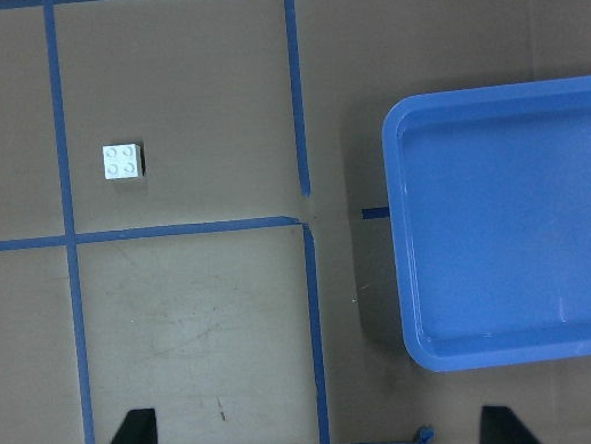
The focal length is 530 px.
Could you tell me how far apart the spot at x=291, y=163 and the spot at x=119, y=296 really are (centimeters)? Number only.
22.6
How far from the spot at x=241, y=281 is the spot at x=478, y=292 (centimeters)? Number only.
24.2
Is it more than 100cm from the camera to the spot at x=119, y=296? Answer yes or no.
No.
